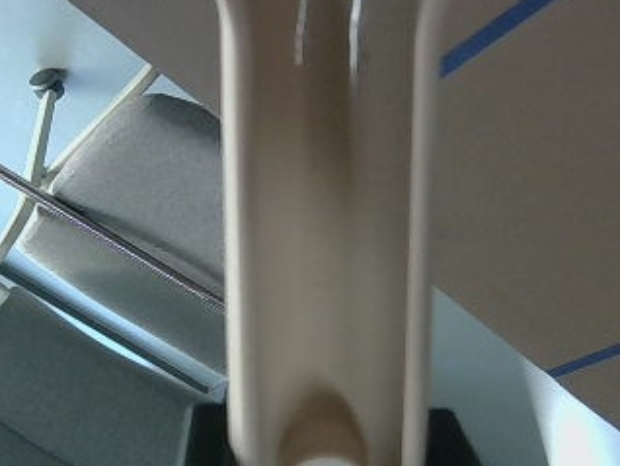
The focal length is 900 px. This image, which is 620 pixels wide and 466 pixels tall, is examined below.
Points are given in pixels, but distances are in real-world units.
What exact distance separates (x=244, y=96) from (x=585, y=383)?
488mm

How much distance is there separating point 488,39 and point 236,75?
0.973 feet

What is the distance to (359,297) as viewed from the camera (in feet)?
0.452

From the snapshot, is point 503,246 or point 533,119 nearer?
point 533,119

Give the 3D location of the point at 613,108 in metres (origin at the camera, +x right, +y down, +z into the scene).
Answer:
(0.139, -0.057, 0.424)

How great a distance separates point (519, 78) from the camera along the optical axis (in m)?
0.420

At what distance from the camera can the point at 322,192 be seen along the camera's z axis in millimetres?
136

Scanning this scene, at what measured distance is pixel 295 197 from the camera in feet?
0.446

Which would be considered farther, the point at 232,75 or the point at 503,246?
the point at 503,246

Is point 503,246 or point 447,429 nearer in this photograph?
point 447,429

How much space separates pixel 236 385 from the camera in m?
0.141

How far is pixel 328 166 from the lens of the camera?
136 millimetres

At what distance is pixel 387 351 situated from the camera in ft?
0.455

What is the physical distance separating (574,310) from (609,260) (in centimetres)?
4.5

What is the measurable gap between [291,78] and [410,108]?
0.018m

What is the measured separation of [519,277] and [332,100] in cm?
39.5

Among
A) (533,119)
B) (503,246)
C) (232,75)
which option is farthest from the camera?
(503,246)

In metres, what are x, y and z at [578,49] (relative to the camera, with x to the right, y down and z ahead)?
(0.118, -0.081, 0.407)

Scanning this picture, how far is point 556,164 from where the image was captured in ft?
1.480

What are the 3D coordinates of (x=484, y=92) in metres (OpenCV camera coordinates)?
(0.081, -0.066, 0.429)

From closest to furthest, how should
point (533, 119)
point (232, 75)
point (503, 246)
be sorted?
point (232, 75), point (533, 119), point (503, 246)

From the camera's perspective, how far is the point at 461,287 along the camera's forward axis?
0.526 m
